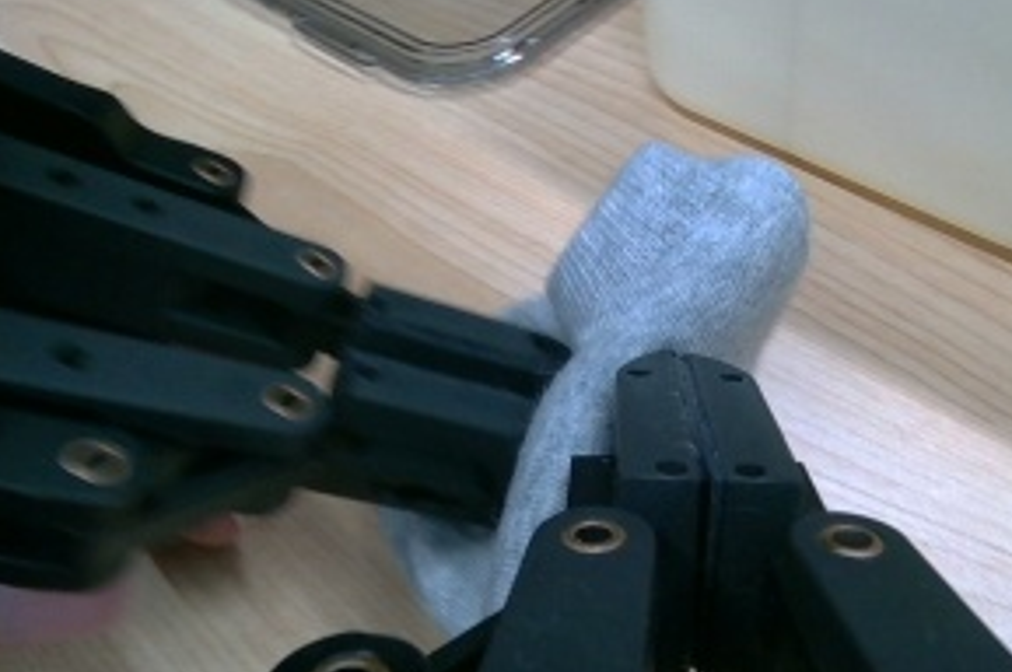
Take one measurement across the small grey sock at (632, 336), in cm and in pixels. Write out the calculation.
True size ≈ 8.0 cm
Edges: (425, 604), (769, 161)
Size in pixels = √((769 − 425)² + (604 − 161)²) = 561 px
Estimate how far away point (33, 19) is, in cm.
26.5
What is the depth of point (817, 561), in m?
0.064
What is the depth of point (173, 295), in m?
0.100
